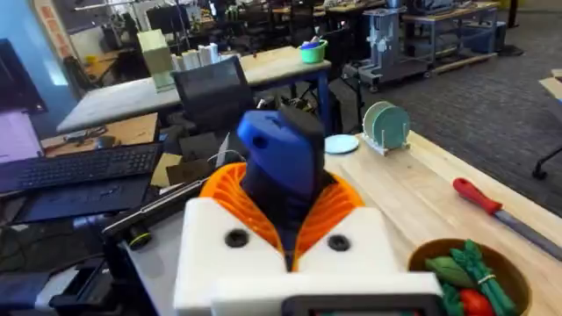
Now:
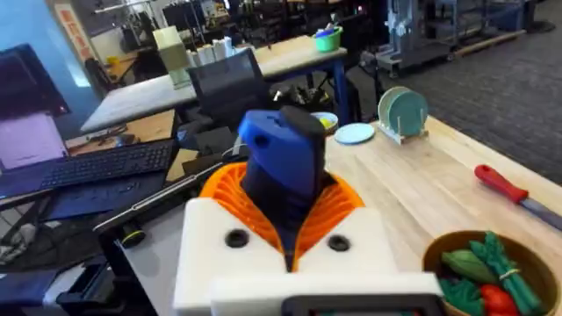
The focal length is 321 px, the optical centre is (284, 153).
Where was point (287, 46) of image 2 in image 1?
[272, 56]
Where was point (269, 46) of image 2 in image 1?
[254, 55]
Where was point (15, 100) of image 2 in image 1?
out of view
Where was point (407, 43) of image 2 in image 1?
[388, 59]
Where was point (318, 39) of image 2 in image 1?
[303, 50]
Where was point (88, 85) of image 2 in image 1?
[65, 84]
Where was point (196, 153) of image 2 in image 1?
[180, 158]
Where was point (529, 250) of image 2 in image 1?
[503, 258]
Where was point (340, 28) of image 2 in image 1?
[325, 41]
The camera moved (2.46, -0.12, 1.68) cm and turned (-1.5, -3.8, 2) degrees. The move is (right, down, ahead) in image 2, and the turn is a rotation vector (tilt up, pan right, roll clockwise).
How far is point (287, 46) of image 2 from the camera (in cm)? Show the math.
In image 1: (272, 56)
Lens distortion: small
Corrected for the turn = (272, 56) rotated by (1.5, 3.8, -2) degrees = (290, 47)
Disparity in x = 290 − 287 = 3 px, too small to triangulate
Depth ≈ 248.8 cm
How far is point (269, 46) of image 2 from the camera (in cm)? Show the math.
In image 1: (254, 55)
Lens distortion: small
Corrected for the turn = (254, 55) rotated by (1.5, 3.8, -2) degrees = (272, 47)
Disparity in x = 272 − 269 = 3 px, too small to triangulate
Depth ≈ 264.8 cm
